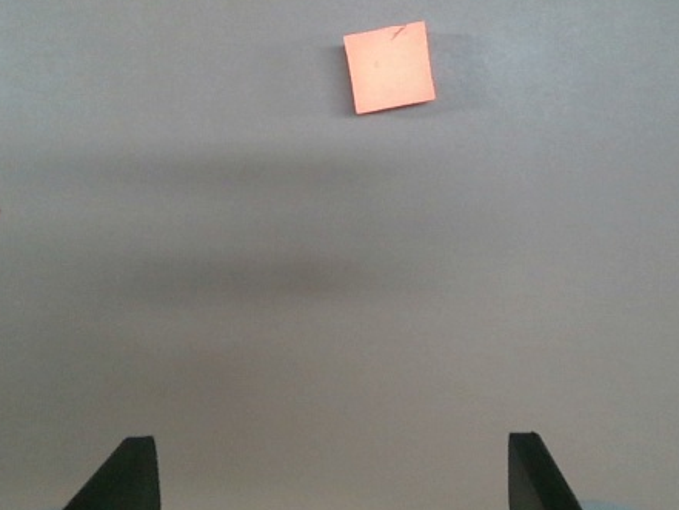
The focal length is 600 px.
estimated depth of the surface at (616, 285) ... 52.8 centimetres.
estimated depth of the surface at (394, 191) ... 52.5 centimetres.
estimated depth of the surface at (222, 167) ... 53.3 centimetres.
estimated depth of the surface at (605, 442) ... 56.8 centimetres.
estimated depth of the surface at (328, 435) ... 59.0 centimetres.
